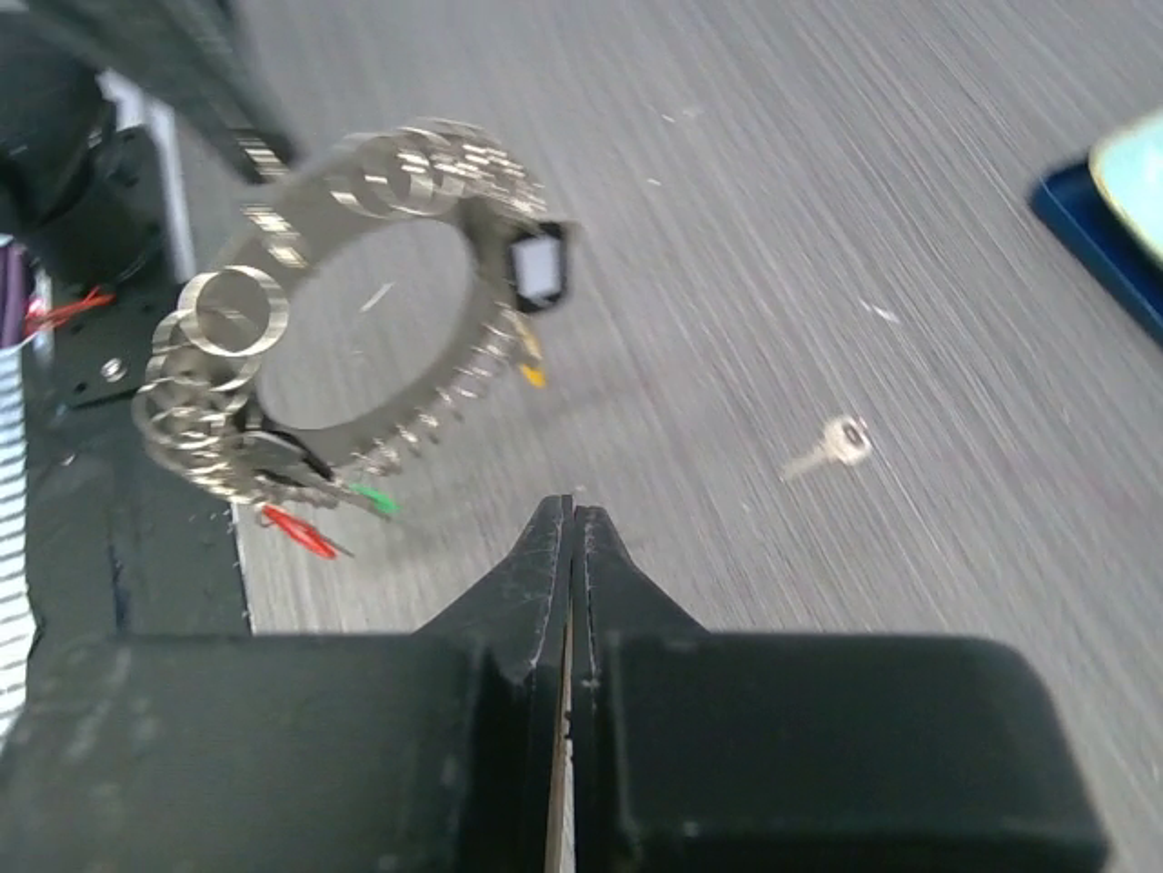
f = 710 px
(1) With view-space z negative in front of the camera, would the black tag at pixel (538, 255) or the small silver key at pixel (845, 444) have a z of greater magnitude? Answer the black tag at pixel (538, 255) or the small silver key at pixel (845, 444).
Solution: the small silver key
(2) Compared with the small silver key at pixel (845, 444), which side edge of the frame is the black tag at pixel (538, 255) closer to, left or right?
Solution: left
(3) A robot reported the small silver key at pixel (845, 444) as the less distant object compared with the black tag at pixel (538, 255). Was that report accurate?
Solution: no
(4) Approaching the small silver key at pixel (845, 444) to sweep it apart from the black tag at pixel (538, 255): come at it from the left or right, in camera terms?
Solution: left
